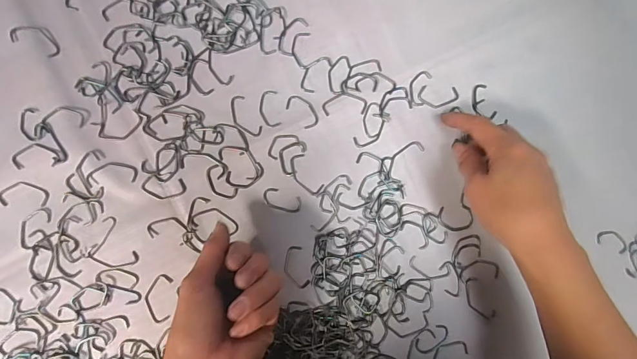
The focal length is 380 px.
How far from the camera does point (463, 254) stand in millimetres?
358

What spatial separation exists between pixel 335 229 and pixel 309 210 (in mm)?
30

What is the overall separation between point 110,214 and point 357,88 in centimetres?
25.0

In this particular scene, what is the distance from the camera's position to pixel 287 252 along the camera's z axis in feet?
1.133

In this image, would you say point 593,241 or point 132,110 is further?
point 593,241

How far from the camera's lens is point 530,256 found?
0.824 ft

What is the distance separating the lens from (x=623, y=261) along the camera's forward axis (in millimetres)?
370

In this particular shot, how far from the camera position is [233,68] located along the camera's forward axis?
34.4 cm

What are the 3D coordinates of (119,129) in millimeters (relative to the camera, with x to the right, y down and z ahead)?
(-176, -44, 333)

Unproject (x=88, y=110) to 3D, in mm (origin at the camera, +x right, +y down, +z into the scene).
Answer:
(-202, -60, 331)

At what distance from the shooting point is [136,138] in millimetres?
333

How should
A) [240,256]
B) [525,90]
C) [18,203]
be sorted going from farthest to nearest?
[525,90] → [18,203] → [240,256]

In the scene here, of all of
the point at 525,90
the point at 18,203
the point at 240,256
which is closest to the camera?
the point at 240,256

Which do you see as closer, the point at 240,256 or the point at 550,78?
the point at 240,256

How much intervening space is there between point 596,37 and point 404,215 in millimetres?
268

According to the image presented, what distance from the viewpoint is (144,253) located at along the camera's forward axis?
33.3 centimetres

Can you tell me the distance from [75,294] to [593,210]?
491 millimetres

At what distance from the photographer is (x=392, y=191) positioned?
353 millimetres

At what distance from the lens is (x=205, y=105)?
13.41 inches

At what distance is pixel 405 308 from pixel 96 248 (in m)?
0.283

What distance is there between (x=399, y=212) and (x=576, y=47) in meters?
0.245

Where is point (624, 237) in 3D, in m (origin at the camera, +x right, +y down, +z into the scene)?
(0.303, 0.058, 0.372)
